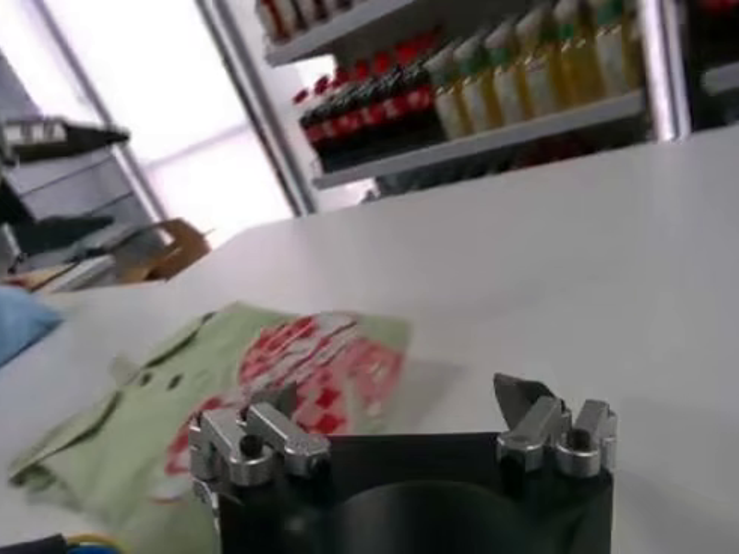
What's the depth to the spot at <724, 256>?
329mm

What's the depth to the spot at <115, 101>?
2829mm

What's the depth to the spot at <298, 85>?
2116mm

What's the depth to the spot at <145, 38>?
2473mm

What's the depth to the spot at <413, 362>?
373mm

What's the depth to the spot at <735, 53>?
862mm

